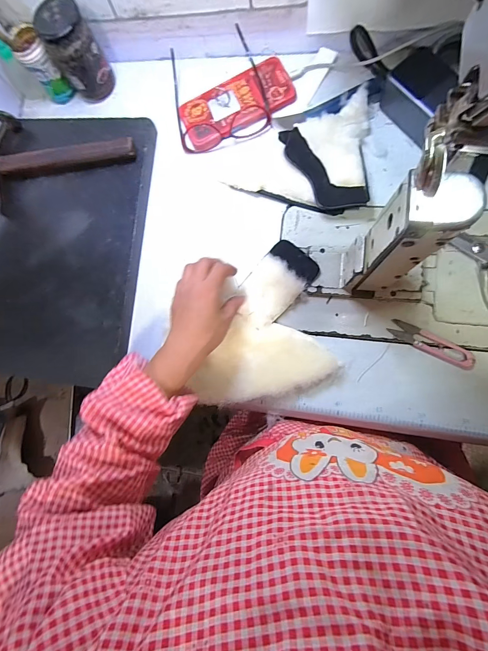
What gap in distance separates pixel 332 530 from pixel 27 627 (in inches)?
7.25

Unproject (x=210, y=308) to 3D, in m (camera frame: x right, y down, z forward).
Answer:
(-0.037, -0.017, 0.323)

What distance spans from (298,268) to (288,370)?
13.3 cm

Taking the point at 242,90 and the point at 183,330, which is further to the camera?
the point at 242,90

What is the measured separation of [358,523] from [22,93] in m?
0.722

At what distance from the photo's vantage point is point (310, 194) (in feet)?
1.337

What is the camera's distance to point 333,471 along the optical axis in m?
0.212

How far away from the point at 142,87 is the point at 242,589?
628 mm

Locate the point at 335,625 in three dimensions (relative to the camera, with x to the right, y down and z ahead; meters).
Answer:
(0.041, 0.133, 0.127)

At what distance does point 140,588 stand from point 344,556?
0.119m

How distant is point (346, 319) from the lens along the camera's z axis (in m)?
0.393

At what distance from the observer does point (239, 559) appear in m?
0.162

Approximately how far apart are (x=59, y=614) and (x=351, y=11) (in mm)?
670

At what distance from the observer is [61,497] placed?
247 mm

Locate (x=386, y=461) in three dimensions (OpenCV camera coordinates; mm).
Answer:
(114, 110, 239)

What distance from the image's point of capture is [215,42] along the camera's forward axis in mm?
464

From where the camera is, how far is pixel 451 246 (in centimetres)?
39.3

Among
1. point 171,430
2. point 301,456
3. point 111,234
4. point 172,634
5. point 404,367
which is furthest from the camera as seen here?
point 111,234

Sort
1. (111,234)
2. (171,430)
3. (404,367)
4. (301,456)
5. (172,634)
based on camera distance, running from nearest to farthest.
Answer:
(172,634) → (301,456) → (171,430) → (404,367) → (111,234)

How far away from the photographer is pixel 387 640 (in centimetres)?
12.7

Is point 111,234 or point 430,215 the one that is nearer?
point 430,215

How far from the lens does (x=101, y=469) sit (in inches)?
10.27

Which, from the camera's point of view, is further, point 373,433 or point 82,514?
point 373,433
